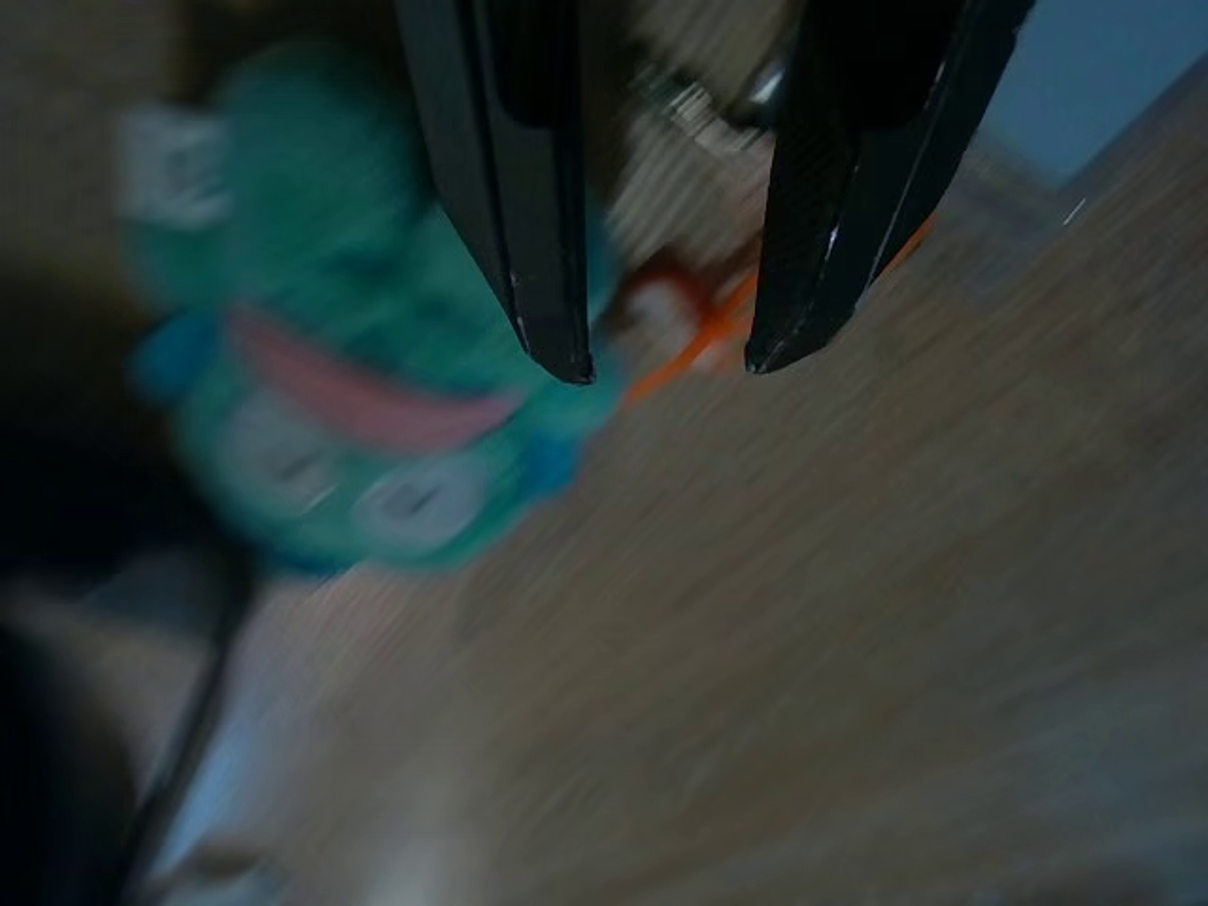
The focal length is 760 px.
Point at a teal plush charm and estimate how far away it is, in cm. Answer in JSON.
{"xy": [363, 410], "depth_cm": 13.0}
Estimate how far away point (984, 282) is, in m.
0.14
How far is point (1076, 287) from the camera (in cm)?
14.5
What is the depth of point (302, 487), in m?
0.14
